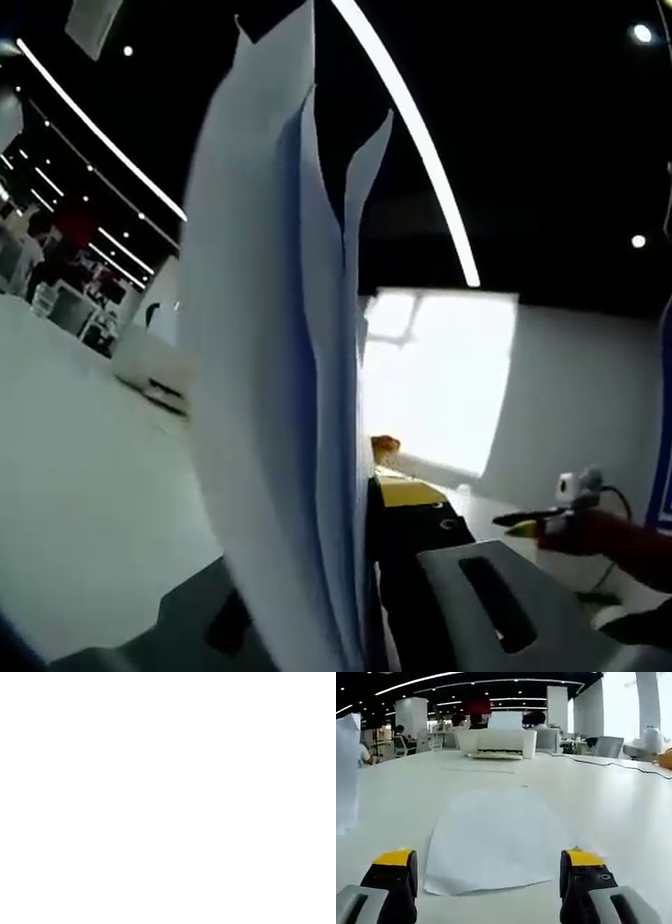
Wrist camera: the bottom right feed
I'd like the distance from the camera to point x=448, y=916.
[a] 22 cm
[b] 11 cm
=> [b]
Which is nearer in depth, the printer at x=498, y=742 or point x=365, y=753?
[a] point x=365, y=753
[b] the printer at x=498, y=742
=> [b]
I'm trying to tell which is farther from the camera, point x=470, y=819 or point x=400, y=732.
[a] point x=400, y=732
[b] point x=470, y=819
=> [a]
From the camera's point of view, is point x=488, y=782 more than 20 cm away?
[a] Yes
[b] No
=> [a]
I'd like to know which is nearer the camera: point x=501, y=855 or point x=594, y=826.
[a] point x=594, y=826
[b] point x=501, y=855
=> [b]
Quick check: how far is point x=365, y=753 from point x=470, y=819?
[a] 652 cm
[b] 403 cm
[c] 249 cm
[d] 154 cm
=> [c]
